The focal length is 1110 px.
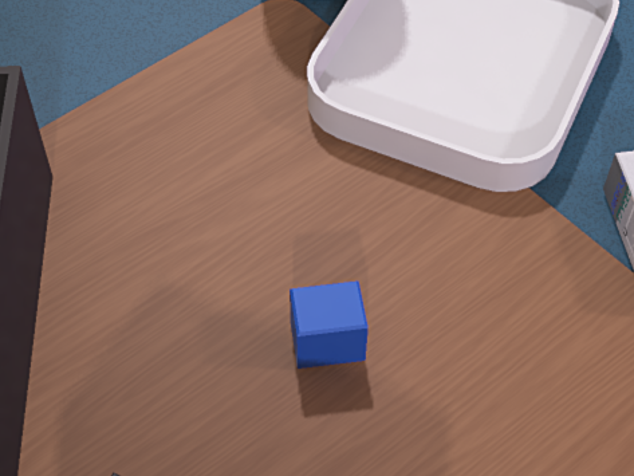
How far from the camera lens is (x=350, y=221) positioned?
0.52 meters

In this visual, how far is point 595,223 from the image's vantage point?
52.3 cm

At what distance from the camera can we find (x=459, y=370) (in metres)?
0.47

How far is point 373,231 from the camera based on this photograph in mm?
517

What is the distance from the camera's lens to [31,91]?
0.57 meters

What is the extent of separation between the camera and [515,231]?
0.52 metres

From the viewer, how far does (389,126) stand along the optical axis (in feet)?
1.73

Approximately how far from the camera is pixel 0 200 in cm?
43.2

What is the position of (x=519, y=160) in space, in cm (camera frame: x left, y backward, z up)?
(-9.4, -51.6, 3.6)

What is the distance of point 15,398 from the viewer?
0.44 m
